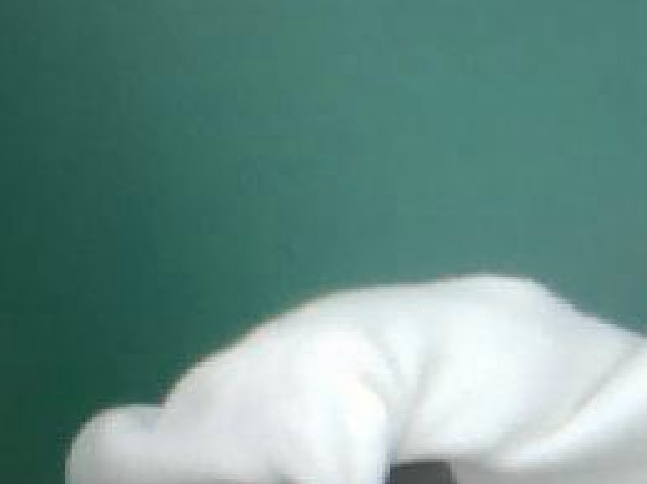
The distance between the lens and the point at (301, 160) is 34.0 centimetres.
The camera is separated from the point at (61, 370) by 33.4 centimetres.
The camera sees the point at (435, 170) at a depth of 33.3 centimetres.
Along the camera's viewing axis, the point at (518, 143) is 33.1 centimetres out.
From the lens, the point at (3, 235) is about 34.8 centimetres away.
